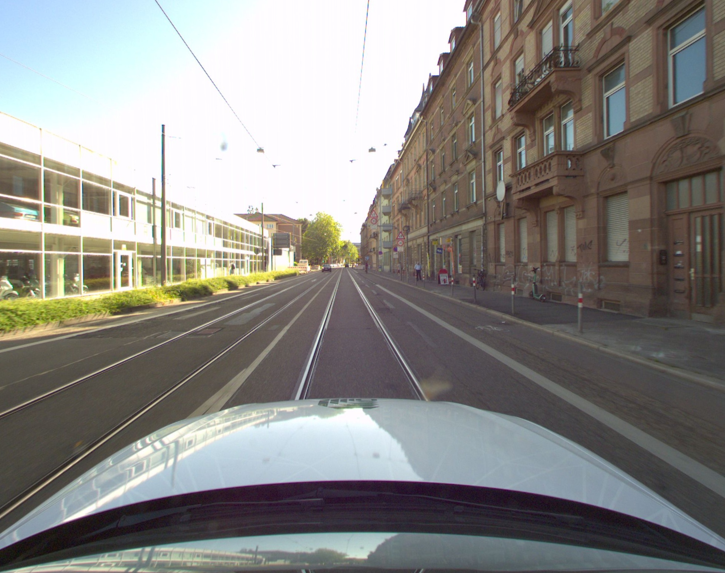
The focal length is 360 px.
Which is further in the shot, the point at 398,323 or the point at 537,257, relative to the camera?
the point at 537,257

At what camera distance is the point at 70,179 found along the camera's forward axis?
1636 centimetres

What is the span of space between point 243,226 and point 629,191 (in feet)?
132

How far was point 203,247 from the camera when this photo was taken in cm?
3032

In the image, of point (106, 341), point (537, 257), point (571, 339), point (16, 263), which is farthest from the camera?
point (16, 263)

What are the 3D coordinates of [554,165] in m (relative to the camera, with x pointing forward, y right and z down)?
(11.69, 6.12, -3.83)

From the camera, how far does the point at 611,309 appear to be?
1077 cm

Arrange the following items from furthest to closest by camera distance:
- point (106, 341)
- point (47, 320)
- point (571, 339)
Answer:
point (47, 320)
point (571, 339)
point (106, 341)

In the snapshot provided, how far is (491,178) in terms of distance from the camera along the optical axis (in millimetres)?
18659

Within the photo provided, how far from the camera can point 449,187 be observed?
25.7 metres

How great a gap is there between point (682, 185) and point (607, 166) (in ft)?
6.79

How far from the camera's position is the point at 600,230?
11.2 meters

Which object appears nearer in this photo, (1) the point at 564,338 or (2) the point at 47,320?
(1) the point at 564,338

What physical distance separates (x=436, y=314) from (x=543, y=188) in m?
5.85

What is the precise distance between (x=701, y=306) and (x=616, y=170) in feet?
13.4

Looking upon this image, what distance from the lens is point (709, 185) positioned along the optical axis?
320 inches

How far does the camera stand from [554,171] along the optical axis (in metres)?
11.7

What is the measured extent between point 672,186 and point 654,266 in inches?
77.7

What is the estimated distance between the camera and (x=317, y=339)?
7284 mm

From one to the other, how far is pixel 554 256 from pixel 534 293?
1.58 meters

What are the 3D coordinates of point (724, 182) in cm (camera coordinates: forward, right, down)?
(752, 723, -206)

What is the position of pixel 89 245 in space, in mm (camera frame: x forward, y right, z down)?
(18132, -14380, -2125)

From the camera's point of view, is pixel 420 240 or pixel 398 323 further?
pixel 420 240
